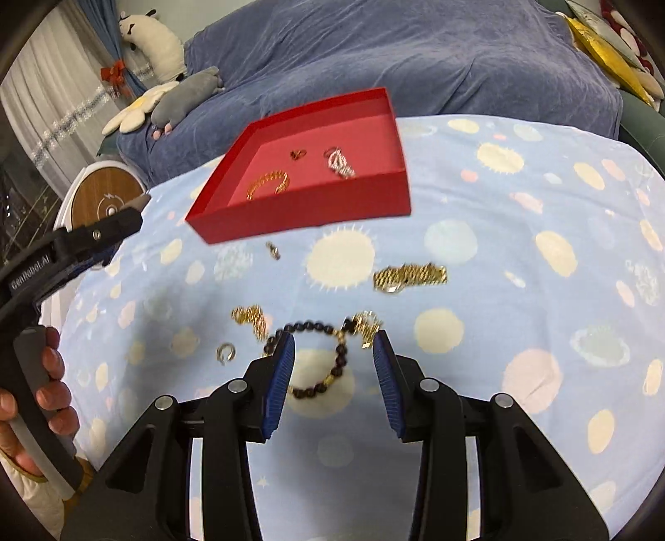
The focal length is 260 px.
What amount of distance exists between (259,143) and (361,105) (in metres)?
0.192

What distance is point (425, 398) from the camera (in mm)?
70

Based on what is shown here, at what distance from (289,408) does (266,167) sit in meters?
0.326

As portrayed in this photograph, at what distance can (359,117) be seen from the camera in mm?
356

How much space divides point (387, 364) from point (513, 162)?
0.932ft

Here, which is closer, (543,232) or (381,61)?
(543,232)

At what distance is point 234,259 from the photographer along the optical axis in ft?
0.848

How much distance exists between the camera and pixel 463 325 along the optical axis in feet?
0.516

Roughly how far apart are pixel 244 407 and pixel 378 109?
41.1cm

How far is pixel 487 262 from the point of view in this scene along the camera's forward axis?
17.6 cm

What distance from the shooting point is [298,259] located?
233mm

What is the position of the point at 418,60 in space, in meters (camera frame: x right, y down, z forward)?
(0.260, -0.638, 0.550)

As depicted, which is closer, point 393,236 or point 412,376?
point 412,376

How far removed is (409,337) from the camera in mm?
165

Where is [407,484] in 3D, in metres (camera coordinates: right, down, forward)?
(0.045, 0.129, 0.109)

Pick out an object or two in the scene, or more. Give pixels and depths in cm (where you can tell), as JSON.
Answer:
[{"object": "red tray", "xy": [304, 212], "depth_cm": 23.2}, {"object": "dark bead bracelet", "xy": [316, 326]}, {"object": "gold link band", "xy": [410, 277]}]

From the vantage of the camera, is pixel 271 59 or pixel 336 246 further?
pixel 271 59

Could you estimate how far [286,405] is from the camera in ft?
0.525
